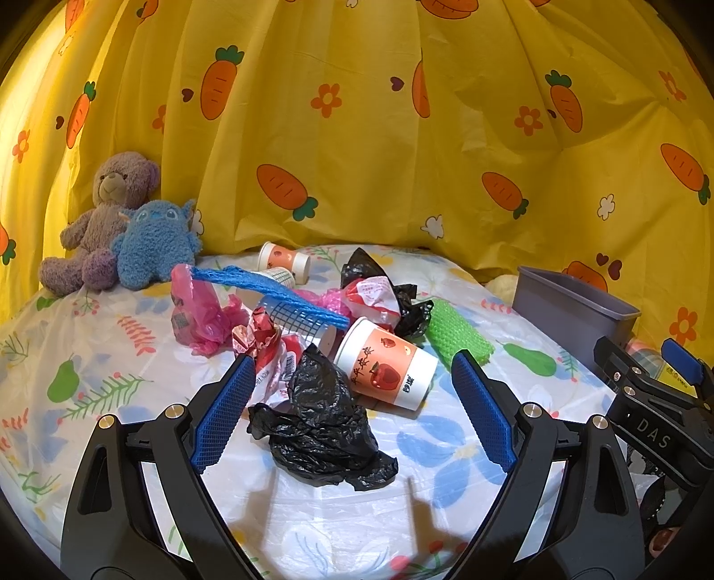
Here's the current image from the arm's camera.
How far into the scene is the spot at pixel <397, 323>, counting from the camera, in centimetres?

31.7 centimetres.

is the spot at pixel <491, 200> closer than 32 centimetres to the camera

No.

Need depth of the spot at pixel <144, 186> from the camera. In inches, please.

18.8 inches.

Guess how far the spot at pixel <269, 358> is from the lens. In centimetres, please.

20.4 centimetres.

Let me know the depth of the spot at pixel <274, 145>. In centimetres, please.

52.8 centimetres.

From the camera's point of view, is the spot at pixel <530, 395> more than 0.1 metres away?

Yes.

